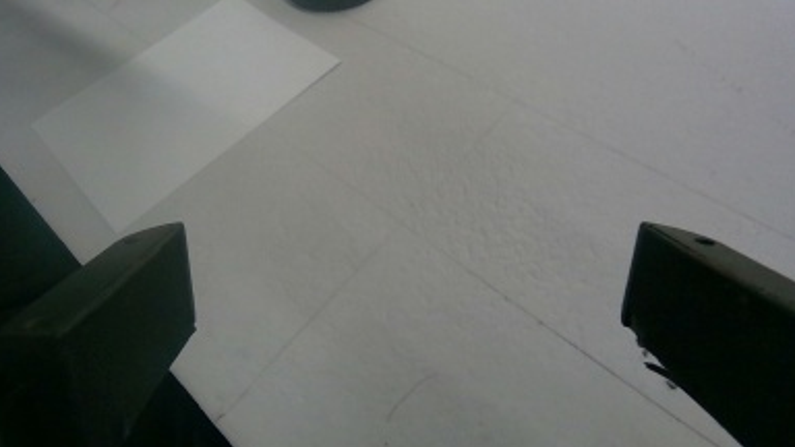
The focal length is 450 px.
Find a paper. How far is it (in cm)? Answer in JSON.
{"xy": [187, 106], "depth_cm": 25.0}
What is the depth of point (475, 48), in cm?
25.1
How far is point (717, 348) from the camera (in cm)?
7.4
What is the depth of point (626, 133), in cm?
21.2
